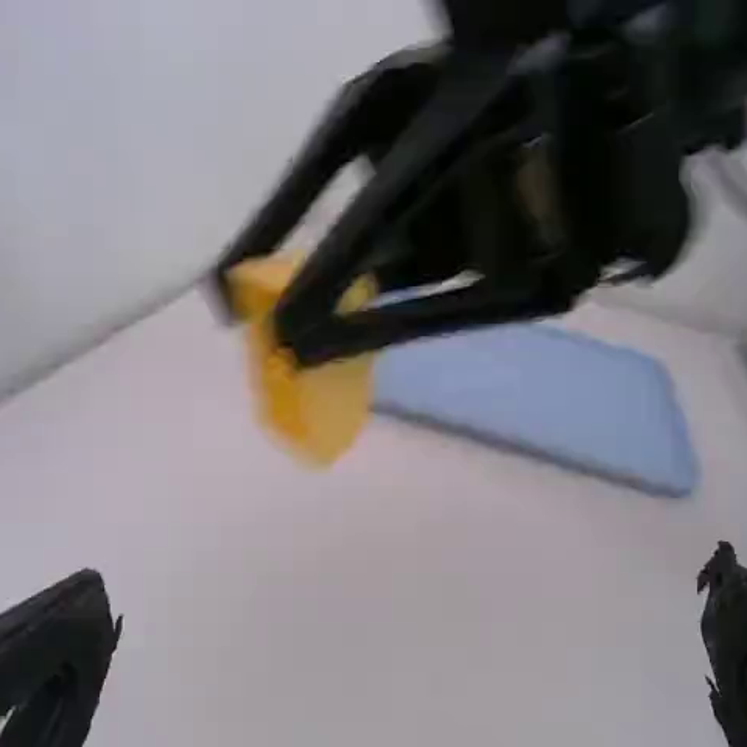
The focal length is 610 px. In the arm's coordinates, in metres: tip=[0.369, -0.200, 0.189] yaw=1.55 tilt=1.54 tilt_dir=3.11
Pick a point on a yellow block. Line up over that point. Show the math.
Yellow block: at (318, 405)
Spot straight below the gripper: below the image
Error right in the image ≈ -0.023 m
Error up in the image ≈ 0.076 m
Image right, in the arm's axes = (cos(yaw), sin(yaw)) = (cos(1.55), sin(1.55)) = (0.021, 1.000)
Image up, in the arm's axes = (-sin(yaw), cos(yaw)) = (-1.000, 0.021)
Move = error right · image right + error up · image up = -0.023 · (0.021, 1.000) + 0.076 · (-1.000, 0.021) = (-0.076, -0.021) m
New position = tip + move = (0.369, -0.200) + (-0.076, -0.021) = (0.293, -0.221) m
Distance to move = √((-0.076)² + (-0.021)²) = 0.079 m
Already lined up (within 0.02 m)? 0.079 ≥ 0.02, so no
